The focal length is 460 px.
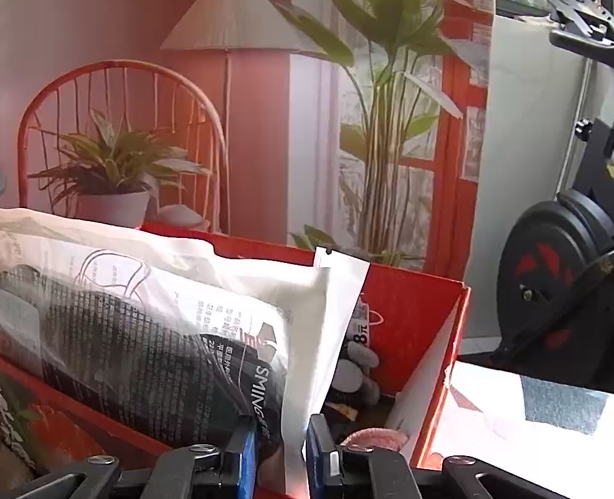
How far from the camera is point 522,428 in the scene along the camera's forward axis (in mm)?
369

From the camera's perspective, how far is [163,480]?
7.6 centimetres

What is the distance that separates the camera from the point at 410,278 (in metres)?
0.352

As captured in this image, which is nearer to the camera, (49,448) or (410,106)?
(49,448)

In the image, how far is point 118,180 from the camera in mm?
835

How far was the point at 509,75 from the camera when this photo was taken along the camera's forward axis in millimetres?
1158

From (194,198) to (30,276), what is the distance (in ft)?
2.269

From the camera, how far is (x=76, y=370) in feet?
0.621

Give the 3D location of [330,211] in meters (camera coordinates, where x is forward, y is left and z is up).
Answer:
(0.909, -0.045, 0.074)

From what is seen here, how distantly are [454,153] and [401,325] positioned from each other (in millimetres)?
627

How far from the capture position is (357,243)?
0.939m

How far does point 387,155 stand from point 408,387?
0.610 metres

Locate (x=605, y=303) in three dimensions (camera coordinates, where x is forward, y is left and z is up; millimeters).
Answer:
(832, -629, -88)

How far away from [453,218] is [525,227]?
0.332 m

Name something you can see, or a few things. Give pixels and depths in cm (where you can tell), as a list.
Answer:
- red box (434, 357)
- packet (154, 320): 15.3 cm

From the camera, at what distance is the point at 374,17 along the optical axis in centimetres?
78.1

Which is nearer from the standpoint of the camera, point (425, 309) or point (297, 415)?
point (297, 415)

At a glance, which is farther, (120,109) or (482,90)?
(482,90)
